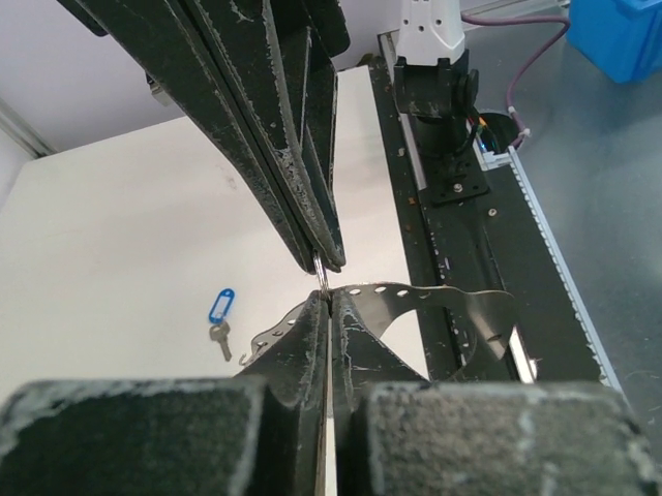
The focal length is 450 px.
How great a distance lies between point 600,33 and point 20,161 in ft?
3.391

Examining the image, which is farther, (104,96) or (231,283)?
(104,96)

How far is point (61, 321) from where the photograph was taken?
62.2 centimetres

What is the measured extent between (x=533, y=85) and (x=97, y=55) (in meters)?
0.726

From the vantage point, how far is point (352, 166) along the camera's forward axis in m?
0.638

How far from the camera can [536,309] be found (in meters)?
0.444

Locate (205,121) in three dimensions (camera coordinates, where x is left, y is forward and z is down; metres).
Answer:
(0.034, 0.121, -0.034)

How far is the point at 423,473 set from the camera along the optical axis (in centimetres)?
3.0

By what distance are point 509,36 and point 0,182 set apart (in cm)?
94.3

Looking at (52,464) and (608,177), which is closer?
(52,464)

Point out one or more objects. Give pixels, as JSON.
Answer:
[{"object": "keyring", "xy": [321, 273]}]

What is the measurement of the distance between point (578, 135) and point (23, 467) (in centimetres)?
63.8

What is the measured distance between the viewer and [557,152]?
54.7cm

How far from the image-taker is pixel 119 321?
0.594 metres

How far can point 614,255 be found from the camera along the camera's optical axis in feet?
1.488

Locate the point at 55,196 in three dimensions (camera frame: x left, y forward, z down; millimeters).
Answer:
(495, 798, -92)

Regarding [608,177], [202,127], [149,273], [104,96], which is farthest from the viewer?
[104,96]

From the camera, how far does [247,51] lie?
0.375ft
